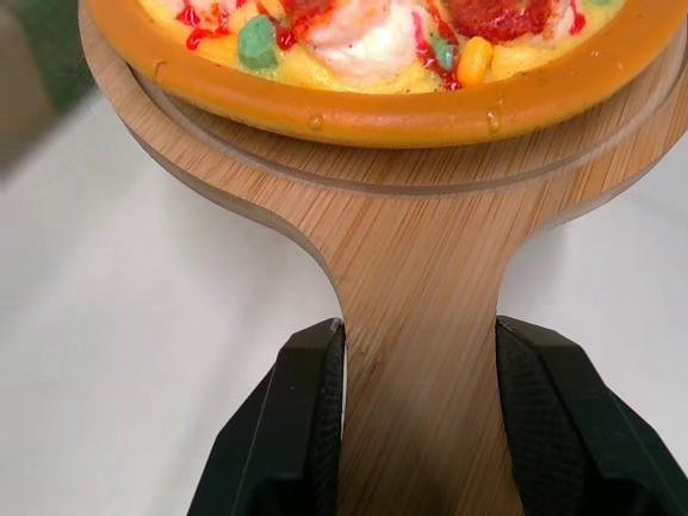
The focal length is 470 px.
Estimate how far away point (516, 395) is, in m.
0.082
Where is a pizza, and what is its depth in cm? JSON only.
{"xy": [364, 47], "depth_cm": 10.0}
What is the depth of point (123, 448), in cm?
15.6
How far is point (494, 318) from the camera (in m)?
0.095
